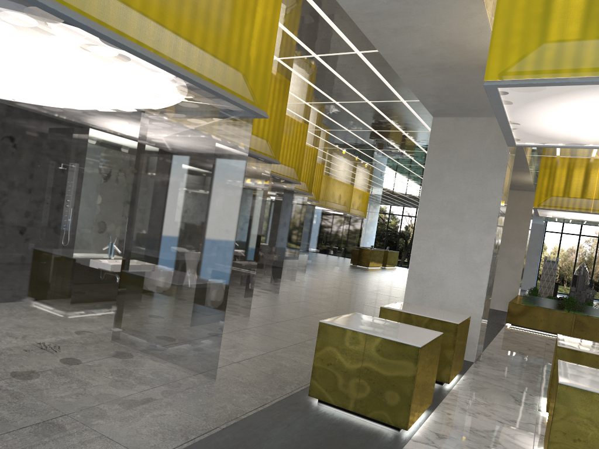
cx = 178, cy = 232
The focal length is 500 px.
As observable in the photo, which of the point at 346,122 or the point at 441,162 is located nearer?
the point at 441,162

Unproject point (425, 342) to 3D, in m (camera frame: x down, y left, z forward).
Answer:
(1.40, -3.12, 6.30)

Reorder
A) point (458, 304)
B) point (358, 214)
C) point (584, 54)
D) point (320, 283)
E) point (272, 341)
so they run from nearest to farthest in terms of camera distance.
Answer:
point (584, 54) < point (272, 341) < point (458, 304) < point (320, 283) < point (358, 214)

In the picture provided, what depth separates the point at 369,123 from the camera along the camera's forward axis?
15554 mm

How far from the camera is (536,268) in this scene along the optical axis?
39.7m

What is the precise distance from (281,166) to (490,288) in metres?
6.80

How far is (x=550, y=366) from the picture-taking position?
11.6 metres

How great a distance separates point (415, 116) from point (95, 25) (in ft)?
39.3

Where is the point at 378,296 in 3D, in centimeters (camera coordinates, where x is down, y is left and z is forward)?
(270, -835, 2082)

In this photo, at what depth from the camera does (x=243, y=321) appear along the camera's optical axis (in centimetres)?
1179

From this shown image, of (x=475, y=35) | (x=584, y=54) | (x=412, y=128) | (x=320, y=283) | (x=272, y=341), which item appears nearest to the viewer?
(x=584, y=54)

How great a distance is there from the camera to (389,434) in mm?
6154

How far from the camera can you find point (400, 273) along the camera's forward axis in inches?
1497

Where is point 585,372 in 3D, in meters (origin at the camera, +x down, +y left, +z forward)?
(1.66, -4.80, 5.90)

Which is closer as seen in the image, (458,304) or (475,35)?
(475,35)

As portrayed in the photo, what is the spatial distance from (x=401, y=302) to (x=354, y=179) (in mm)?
22604

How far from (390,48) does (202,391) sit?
5.98m

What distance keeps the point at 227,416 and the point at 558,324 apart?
1602cm

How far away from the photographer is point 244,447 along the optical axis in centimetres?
525

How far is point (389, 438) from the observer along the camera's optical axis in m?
6.02

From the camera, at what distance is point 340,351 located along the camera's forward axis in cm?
663

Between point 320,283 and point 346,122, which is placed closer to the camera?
point 346,122

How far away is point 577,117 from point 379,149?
14409mm
